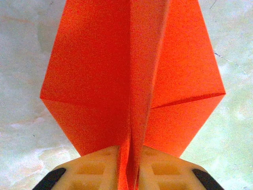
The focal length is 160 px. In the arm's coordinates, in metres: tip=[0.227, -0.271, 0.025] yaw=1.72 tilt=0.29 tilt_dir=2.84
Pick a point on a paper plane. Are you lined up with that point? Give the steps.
Paper plane: pixel (99, 71)
Where the gripper would land: (127, 141)
Gap right in the picture ≈ -0.017 m
Gap up in the picture ≈ 0.044 m
Picture right, in the arm's axes = (cos(yaw), sin(yaw)) = (cos(1.72), sin(1.72)) = (-0.149, 0.989)
Picture up, in the arm's axes = (-sin(yaw), cos(yaw)) = (-0.989, -0.149)
Move = gap right * picture right + gap up * picture up = -0.017 * (-0.149, 0.989) + 0.044 * (-0.989, -0.149) = (-0.041, -0.023) m
New position = tip + move = (0.227, -0.271) + (-0.041, -0.023) = (0.186, -0.294) m
Length of the move = sqrt((-0.041)^2 + (-0.023)^2) = 0.047 m
Lined up (within 0.02 m)? 0.047 >= 0.02, so no
